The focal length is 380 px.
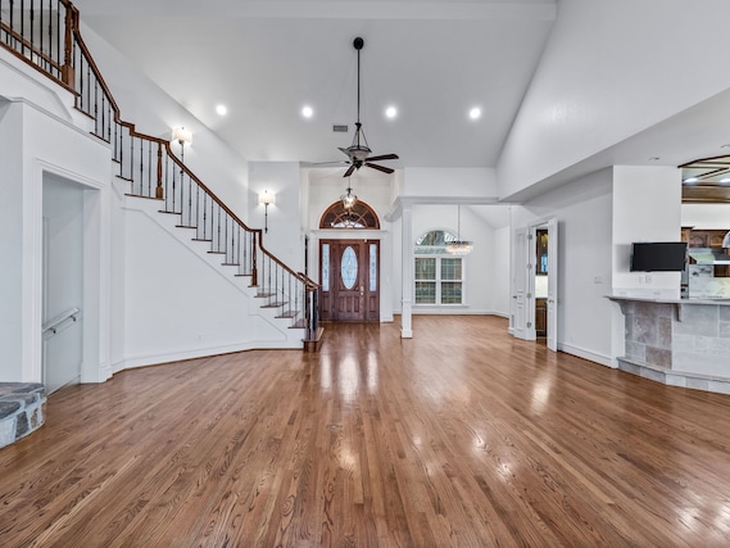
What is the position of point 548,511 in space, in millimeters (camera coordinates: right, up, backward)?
(1001, -1302, -2107)

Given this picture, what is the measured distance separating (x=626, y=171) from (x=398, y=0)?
4086mm

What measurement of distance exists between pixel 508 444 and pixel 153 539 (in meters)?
2.41

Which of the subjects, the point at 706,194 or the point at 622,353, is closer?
the point at 622,353

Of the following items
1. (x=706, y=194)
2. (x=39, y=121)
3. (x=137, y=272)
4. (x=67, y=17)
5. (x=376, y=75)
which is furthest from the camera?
(x=706, y=194)

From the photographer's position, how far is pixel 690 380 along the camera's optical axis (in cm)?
458

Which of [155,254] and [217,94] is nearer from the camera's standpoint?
[155,254]

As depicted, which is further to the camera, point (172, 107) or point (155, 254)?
point (172, 107)

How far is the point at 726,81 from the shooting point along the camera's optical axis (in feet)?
10.5

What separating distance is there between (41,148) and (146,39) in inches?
139

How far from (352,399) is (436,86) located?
215 inches

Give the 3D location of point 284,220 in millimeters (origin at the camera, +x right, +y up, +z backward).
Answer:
(-1776, 1175, -8124)

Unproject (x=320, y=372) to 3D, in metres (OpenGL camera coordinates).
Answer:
(-0.60, -1.31, -4.96)

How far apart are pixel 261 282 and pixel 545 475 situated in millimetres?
6001

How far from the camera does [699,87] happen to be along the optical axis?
3.41 metres

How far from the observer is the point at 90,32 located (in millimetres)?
5625

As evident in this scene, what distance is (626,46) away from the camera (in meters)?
4.21

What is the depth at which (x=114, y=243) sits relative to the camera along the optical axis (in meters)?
4.70

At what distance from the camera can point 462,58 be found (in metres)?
6.11

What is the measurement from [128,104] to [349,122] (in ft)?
12.5

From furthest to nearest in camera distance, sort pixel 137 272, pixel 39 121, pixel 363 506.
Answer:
pixel 137 272
pixel 39 121
pixel 363 506

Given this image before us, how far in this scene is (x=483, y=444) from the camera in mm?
2914

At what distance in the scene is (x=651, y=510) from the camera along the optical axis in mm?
2154
